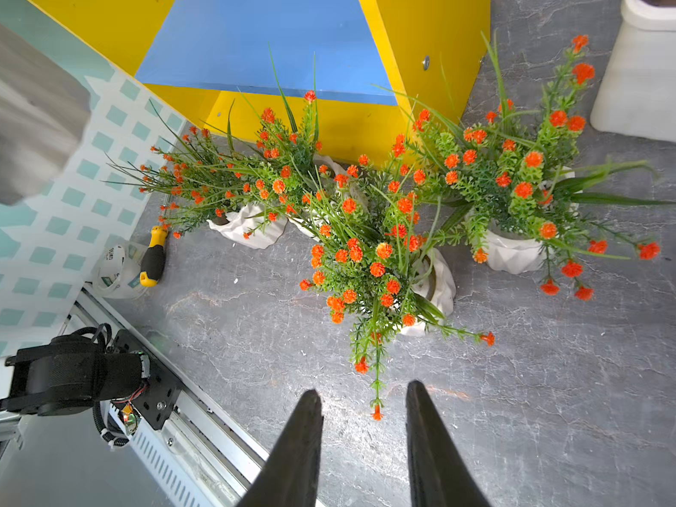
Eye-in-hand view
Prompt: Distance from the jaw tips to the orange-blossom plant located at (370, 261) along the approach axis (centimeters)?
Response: Approx. 10.5 cm.

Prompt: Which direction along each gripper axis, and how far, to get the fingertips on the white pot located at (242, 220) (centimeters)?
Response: Left 15.4 cm, down 5.0 cm, forward 29.2 cm.

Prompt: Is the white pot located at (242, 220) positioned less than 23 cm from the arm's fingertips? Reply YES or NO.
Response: NO

